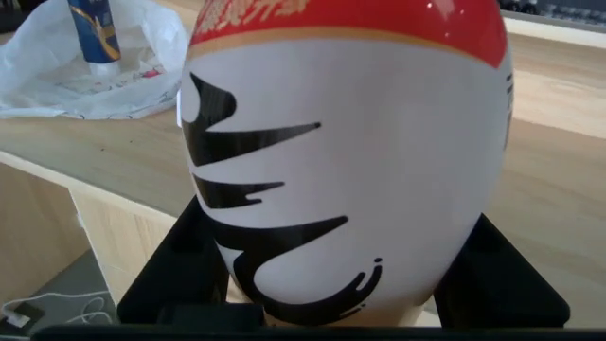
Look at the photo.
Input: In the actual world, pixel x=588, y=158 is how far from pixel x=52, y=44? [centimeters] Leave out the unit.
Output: 89.8
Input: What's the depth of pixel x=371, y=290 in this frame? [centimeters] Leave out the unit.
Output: 7.4
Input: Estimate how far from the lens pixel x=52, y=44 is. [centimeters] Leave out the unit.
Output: 50.9
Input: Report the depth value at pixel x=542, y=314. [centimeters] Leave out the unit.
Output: 6.5
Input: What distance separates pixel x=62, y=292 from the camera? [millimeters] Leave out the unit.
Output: 1173
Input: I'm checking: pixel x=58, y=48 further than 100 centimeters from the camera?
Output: no
